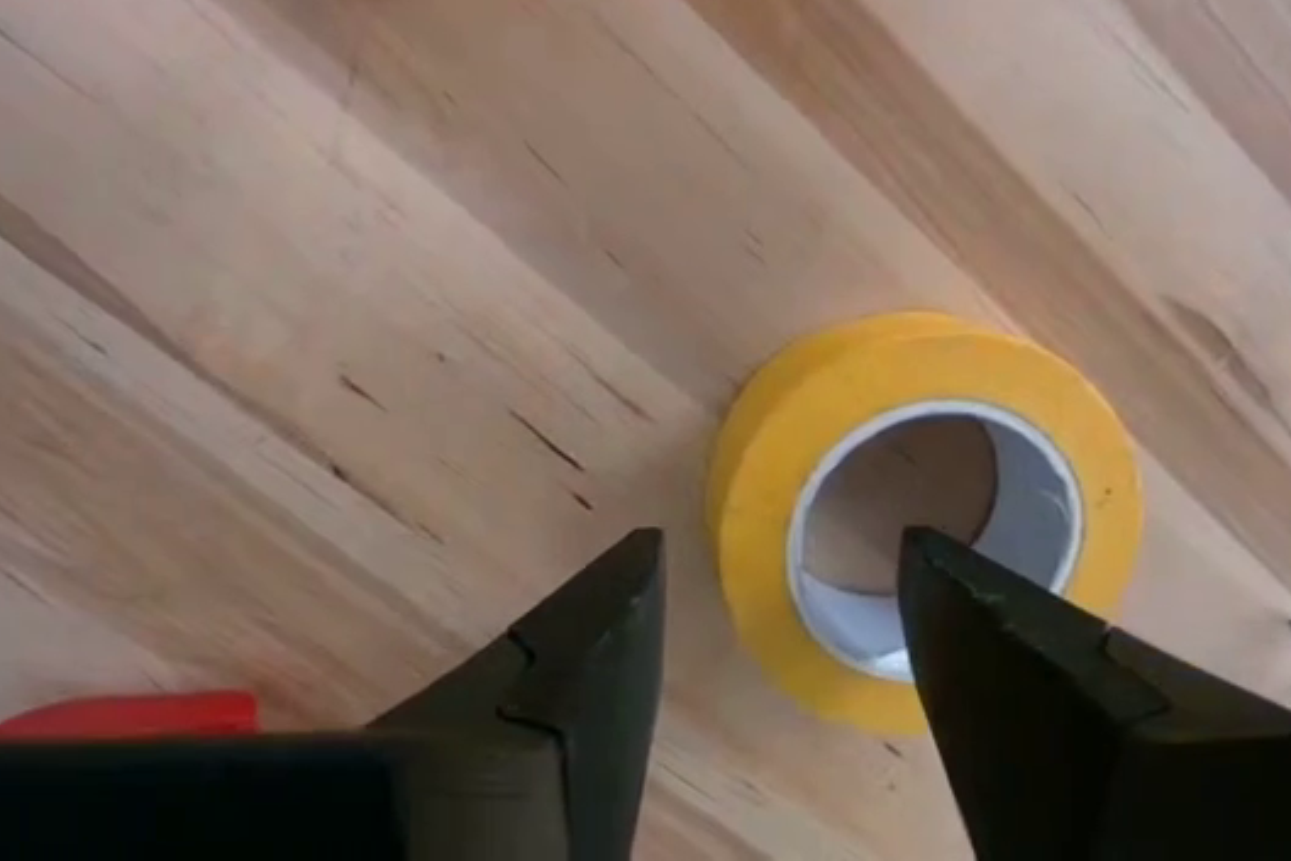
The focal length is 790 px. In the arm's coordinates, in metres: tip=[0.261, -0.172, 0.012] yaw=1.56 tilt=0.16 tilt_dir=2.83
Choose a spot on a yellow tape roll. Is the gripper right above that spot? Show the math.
Yellow tape roll: pixel (894, 369)
Spot straight below the gripper: (785, 535)
Error right in the picture ≈ 0.015 m
Error up in the picture ≈ 0.024 m
Picture right, in the arm's axes = (cos(yaw), sin(yaw)) = (cos(1.56), sin(1.56)) = (0.011, 1.000)
Picture up, in the arm's axes = (-sin(yaw), cos(yaw)) = (-1.000, 0.011)
Move = error right * picture right + error up * picture up = 0.015 * (0.011, 1.000) + 0.024 * (-1.000, 0.011) = (-0.024, 0.015) m
Goal = tip + move = (0.261, -0.172) + (-0.024, 0.015) = (0.237, -0.157) m
Distance to move = sqrt((-0.024)^2 + 0.015^2) = 0.028 m
Lined up (within 0.02 m)? 0.028 >= 0.02, so no
